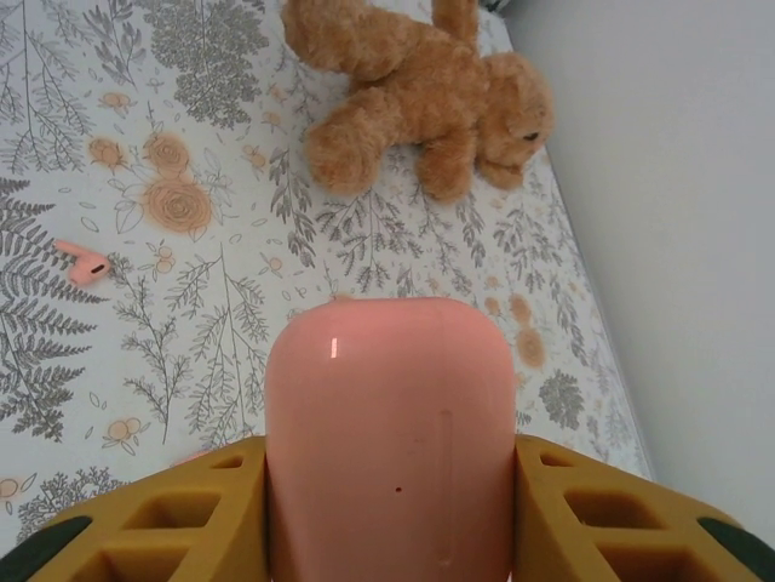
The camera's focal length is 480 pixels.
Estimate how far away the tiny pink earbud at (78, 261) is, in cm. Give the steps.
Real size ≈ 2.1 cm
Edge pixels: (72, 281), (84, 248)
Apparent size = √((84 - 72)² + (281 - 248)²) = 35 px
Depth = focal length × real size / apparent size = 480 × 2.1 / 35 = 28.8 cm
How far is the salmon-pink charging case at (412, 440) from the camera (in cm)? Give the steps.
Real size ≈ 4.3 cm
Edge pixels: (267, 440), (514, 440)
Apparent size = 514 - 267 = 247 px
Depth = focal length × real size / apparent size = 480 × 4.3 / 247 = 8.4 cm
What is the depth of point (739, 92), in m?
0.49
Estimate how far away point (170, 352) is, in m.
0.30
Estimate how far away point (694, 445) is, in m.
0.52
